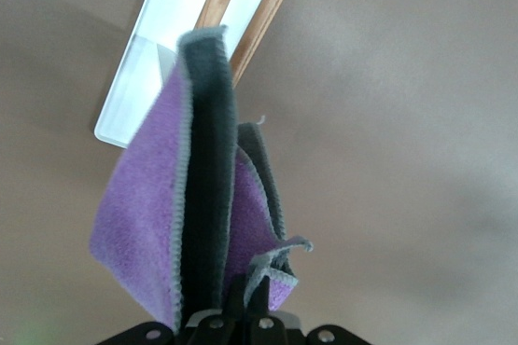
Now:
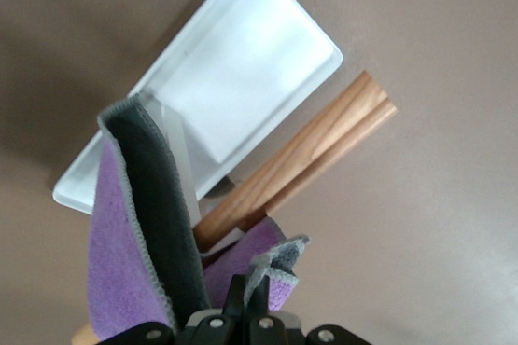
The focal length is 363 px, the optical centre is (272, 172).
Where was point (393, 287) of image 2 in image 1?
[423, 210]
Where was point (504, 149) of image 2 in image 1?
[474, 37]
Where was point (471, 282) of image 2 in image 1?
[512, 200]
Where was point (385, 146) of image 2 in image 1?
[352, 52]
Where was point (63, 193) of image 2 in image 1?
[103, 131]
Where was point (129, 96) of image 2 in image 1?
[130, 38]
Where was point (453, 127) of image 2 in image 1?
[409, 22]
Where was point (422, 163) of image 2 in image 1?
[395, 64]
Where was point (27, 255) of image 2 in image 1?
[90, 194]
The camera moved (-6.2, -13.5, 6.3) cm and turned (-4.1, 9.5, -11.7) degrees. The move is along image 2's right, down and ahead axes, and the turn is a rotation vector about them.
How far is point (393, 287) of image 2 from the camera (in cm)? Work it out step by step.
In image 1: (423, 210)
Lens distortion: small
Corrected for the turn = (423, 210) rotated by (4.1, -9.5, 11.7) degrees = (348, 205)
Parallax in y = 205 - 287 = -82 px
Pixels from centre = 205 - 172 = 33 px
Depth = (focal length * move down - pixels from centre * move ahead) / parallax = (363 * (-13.5) - 33 * 6.3) / (-82) = (-4900.5 - 207.9) / (-82) = -5108.4 / (-82) = 62.3 cm
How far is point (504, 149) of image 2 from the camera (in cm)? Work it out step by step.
In image 1: (474, 37)
Lens distortion: small
Corrected for the turn = (474, 37) rotated by (4.1, -9.5, 11.7) degrees = (429, 55)
Parallax in y = 55 - 149 = -94 px
Pixels from centre = 55 - 172 = -117 px
Depth = (focal length * move down - pixels from centre * move ahead) / parallax = (363 * (-13.5) - (-117) * 6.3) / (-94) = (-4900.5 - (-737.1)) / (-94) = -4163.4 / (-94) = 44.3 cm
